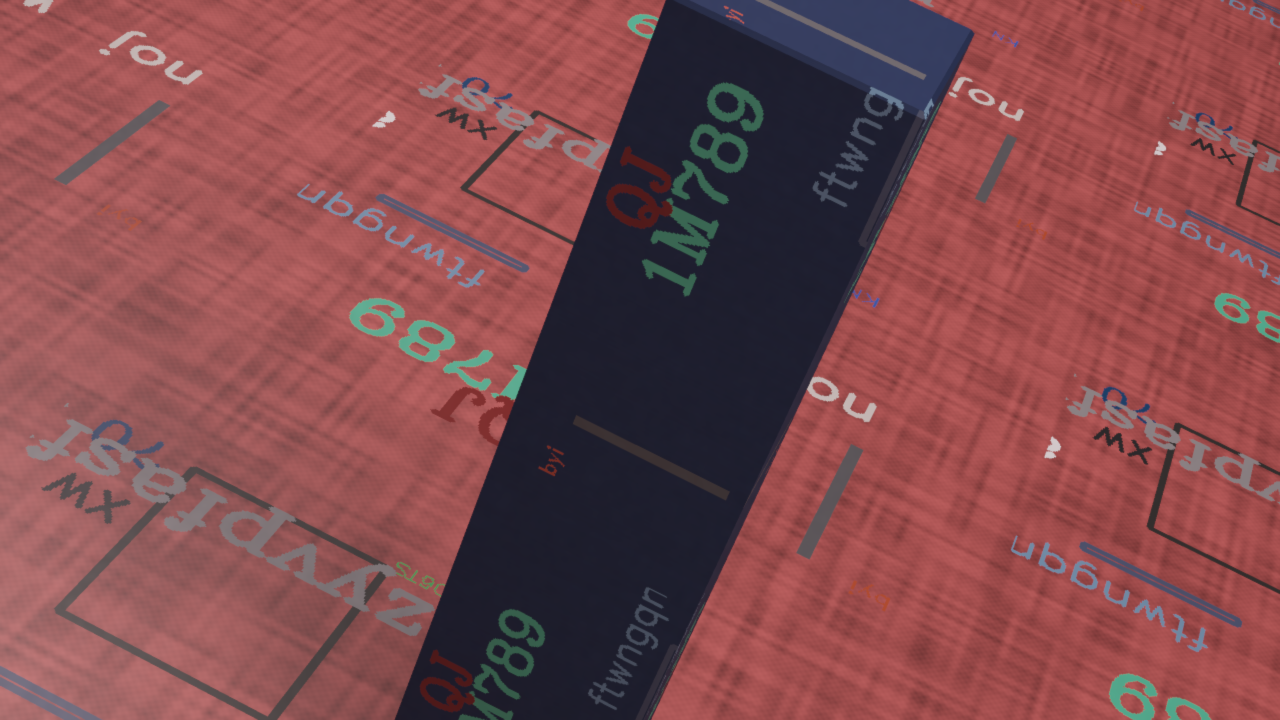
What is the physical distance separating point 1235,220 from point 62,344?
43.1cm

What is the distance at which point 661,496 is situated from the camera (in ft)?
1.30

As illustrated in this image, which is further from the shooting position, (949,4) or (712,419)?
(949,4)

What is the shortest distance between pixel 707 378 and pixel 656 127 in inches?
1.80

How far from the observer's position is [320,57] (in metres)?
0.68

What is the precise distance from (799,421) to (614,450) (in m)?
0.22

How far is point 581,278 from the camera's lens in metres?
0.38

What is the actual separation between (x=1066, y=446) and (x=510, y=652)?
0.27 metres

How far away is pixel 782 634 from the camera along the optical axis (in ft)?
1.78

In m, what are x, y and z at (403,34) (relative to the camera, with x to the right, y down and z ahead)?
(-0.074, -0.101, 0.708)

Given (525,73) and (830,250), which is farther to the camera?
(525,73)

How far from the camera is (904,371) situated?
2.131ft

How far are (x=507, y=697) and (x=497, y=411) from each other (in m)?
0.15

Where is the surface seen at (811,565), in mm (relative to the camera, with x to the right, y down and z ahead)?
(43, 51, 566)

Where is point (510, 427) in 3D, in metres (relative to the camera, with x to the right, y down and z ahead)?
(-0.023, 0.012, 0.401)

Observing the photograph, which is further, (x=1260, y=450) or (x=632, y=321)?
(x=1260, y=450)

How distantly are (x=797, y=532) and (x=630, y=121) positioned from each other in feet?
0.76

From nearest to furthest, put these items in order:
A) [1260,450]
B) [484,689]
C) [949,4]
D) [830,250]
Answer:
[830,250] < [484,689] < [1260,450] < [949,4]

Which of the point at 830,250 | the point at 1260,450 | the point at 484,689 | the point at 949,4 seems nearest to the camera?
the point at 830,250

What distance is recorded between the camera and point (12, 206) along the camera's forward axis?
0.58 m

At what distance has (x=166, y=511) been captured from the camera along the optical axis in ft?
1.66

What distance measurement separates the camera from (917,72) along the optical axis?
0.36 meters

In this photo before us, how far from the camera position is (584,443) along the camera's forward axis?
39.7 centimetres
